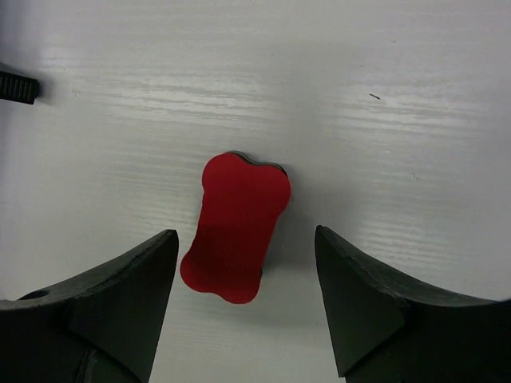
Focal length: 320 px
Query: How far must the fingertips go to be at the small black-and-red eraser at (247, 193) (m)?
Result: around 0.020 meters
